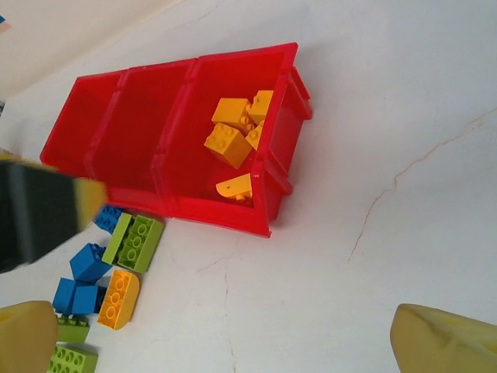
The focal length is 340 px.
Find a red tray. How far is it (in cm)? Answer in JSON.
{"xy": [131, 129], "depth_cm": 45.9}
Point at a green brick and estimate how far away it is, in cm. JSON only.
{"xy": [74, 365], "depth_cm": 38.4}
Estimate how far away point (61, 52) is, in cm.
75.3
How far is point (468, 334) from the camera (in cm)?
7.2
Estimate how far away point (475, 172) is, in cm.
27.2
